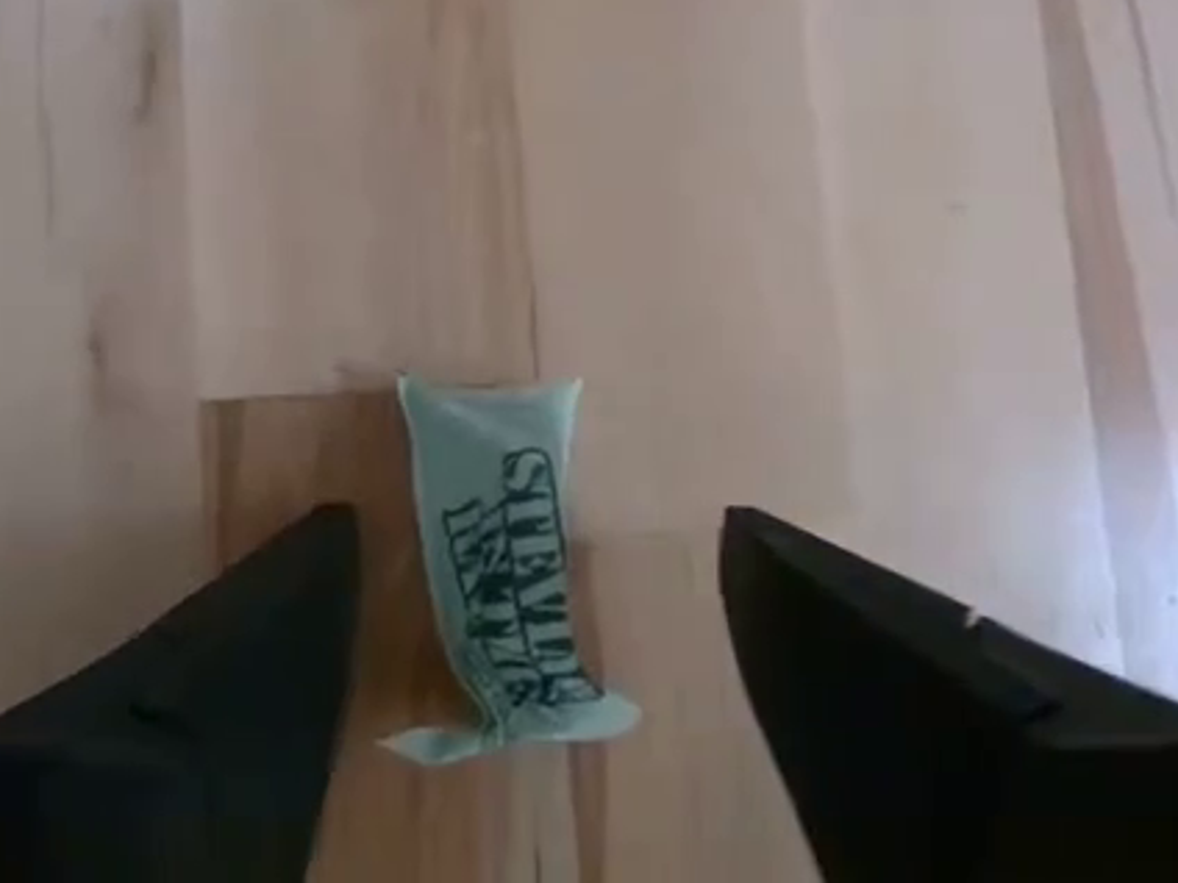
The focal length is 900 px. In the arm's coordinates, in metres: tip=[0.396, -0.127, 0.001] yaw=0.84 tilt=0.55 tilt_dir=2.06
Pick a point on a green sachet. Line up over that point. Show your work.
Green sachet: at (501, 570)
Going straight down, the gripper lands at: (550, 539)
Error right in the picture ≈ -0.006 m
Error up in the picture ≈ -0.004 m
Picture right, in the arm's axes = (cos(yaw), sin(yaw)) = (cos(0.84), sin(0.84)) = (0.667, 0.745)
Picture up, in the arm's axes = (-sin(yaw), cos(yaw)) = (-0.745, 0.667)
Move = error right × picture right + error up × picture up = -0.006 × (0.667, 0.745) + (-0.004) × (-0.745, 0.667) = (-0.001, -0.007) m
Goal = tip + move = (0.396, -0.127) + (-0.001, -0.007) = (0.395, -0.134) m
Distance to move = √((-0.001)² + (-0.007)²) = 0.007 m
Lined up before the move (within 0.02 m)? 0.007 < 0.02, so yes
